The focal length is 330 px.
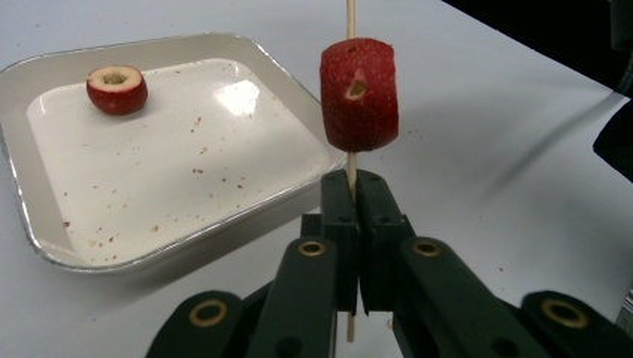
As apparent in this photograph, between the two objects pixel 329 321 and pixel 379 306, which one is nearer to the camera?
pixel 329 321

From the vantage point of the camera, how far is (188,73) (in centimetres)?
22.3

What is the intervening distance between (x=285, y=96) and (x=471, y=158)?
0.442 ft

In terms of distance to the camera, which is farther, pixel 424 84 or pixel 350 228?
pixel 424 84

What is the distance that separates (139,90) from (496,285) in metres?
0.215

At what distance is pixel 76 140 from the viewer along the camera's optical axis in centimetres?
16.8

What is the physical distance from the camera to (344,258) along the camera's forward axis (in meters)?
0.078

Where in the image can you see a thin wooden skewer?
(348, 18)

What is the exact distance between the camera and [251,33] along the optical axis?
28.2cm

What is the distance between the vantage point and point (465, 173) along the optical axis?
0.695 ft

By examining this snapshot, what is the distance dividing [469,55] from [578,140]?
0.437 ft

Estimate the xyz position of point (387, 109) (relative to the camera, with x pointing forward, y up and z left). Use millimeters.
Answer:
(84, 18, -18)

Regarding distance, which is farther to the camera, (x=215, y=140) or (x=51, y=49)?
(x=51, y=49)

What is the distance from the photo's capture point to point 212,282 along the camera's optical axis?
0.447 ft

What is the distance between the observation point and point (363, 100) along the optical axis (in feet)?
0.263

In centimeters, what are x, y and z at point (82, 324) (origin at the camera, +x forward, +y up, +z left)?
(11.8, -5.3, 8.6)

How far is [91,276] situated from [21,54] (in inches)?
6.90

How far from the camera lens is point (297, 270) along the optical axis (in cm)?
6.4
